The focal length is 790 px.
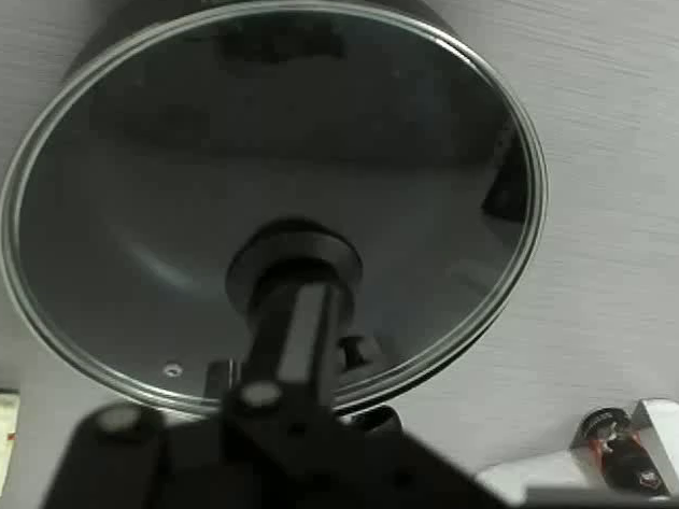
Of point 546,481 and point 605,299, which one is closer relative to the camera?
point 605,299

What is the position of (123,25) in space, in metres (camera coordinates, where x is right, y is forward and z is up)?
(-0.091, 0.340, 0.097)

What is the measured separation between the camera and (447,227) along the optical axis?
0.39 meters

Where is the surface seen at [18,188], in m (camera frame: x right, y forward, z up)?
(-0.134, 0.344, 0.028)

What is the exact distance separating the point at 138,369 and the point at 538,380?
1.115 feet

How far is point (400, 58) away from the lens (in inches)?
12.85

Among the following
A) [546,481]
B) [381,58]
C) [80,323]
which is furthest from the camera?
[546,481]

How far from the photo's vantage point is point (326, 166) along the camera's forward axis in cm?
36.6

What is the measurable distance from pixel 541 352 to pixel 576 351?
0.03 m

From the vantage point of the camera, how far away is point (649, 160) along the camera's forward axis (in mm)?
512

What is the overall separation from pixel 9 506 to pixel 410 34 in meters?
0.51

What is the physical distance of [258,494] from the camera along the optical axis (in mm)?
119

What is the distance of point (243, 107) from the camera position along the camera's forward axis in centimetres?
34.4

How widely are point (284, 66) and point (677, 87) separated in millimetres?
279

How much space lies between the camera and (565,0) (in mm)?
438

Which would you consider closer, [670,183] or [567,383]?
[670,183]

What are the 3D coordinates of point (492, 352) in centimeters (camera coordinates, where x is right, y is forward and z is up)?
(11.9, 60.7, -7.6)

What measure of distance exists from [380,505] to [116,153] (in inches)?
11.51

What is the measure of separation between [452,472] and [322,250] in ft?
0.81

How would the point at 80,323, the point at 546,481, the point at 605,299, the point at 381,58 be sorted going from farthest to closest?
the point at 546,481 → the point at 605,299 → the point at 80,323 → the point at 381,58

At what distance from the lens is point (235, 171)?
0.37 m

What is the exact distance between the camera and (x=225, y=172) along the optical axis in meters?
0.37

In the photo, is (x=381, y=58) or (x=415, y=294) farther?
(x=415, y=294)
